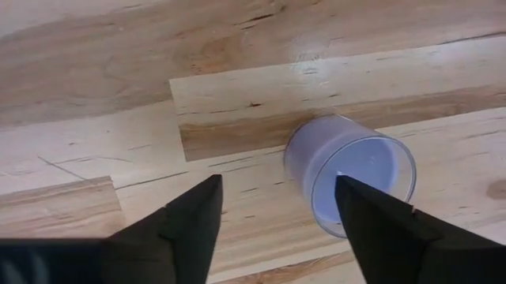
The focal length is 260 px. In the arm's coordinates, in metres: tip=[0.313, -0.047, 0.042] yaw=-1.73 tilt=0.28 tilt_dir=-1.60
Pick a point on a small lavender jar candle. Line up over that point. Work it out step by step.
Small lavender jar candle: at (352, 169)
Where the gripper would land: (252, 156)
Gap right in the image ~ 0.038 m
Gap up in the image ~ 0.004 m
Image right, in the arm's axes = (cos(yaw), sin(yaw)) = (cos(-1.73), sin(-1.73)) = (-0.159, -0.987)
Image up, in the arm's axes = (-sin(yaw), cos(yaw)) = (0.987, -0.159)
Move = gap right * image right + gap up * image up = 0.038 * (-0.159, -0.987) + 0.004 * (0.987, -0.159) = (-0.002, -0.038) m
Target = tip + move = (0.313, -0.047) + (-0.002, -0.038) = (0.311, -0.085) m
Distance to move = sqrt((-0.002)**2 + (-0.038)**2) = 0.038 m
Lined up before the move (within 0.02 m)? 0.038 >= 0.02, so no
